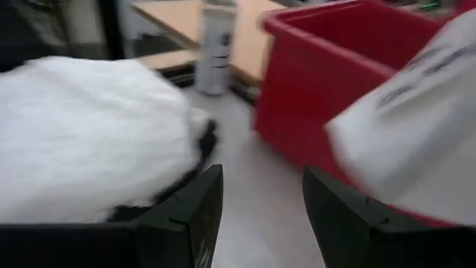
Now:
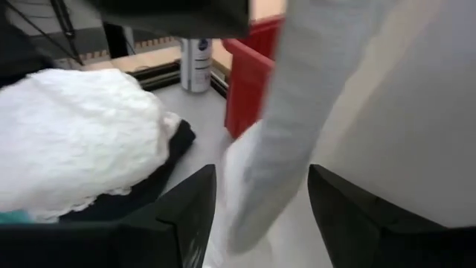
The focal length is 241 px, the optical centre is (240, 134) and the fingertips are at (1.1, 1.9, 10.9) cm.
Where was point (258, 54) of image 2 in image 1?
[309, 36]
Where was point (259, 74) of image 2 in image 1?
[310, 59]
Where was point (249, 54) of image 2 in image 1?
[297, 37]
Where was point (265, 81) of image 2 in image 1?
[318, 70]
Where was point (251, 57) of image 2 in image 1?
[299, 39]
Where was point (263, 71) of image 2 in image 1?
[316, 56]
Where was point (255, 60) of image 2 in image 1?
[305, 42]
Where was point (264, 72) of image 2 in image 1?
[317, 57]
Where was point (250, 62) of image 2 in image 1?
[297, 45]
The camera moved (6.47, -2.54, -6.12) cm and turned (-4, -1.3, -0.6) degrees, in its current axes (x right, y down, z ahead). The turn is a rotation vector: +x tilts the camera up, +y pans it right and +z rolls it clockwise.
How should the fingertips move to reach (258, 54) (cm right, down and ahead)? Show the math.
In image 1: (309, 36)
Lens distortion: small
Corrected for the turn = (309, 36) rotated by (4, 1.3, 0.6) degrees = (318, 16)
Disparity in x = 318 - 258 = 60 px
Pixels from centre = 318 - 240 = 78 px
Depth = (focal length * move right - pixels from centre * move ahead) / disparity = (241 * 6.47 - 78 * (-6.12)) / 60 = (1559.27 - (-477.36)) / 60 = 2036.63 / 60 = 33.9 cm
Right of the camera = (x - centre x) * depth / focal length = (258 - 240) * 33.9 / 241 = 2.5 cm
Down from the camera = (y - centre y) * depth / focal length = (54 - 134) * 33.9 / 241 = -11.3 cm
From the fingertips = (right, down, depth) - fingertips = (2.5, -11.3, 33.9) - (1.1, 1.9, 10.9) = (1.4, -13.2, 23.0) cm
Between the fingers? no
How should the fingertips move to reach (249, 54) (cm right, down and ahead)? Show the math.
In image 1: (297, 37)
Lens distortion: small
Corrected for the turn = (297, 37) rotated by (4, 1.3, 0.6) degrees = (306, 17)
Disparity in x = 306 - 249 = 57 px
Pixels from centre = 306 - 240 = 66 px
Depth = (focal length * move right - pixels from centre * move ahead) / disparity = (241 * 6.47 - 66 * (-6.12)) / 57 = (1559.27 - (-403.92)) / 57 = 1963.19 / 57 = 34.4 cm
Right of the camera = (x - centre x) * depth / focal length = (249 - 240) * 34.4 / 241 = 1.3 cm
Down from the camera = (y - centre y) * depth / focal length = (54 - 134) * 34.4 / 241 = -11.4 cm
From the fingertips = (right, down, depth) - fingertips = (1.3, -11.4, 34.4) - (1.1, 1.9, 10.9) = (0.2, -13.3, 23.5) cm
Between the fingers? no
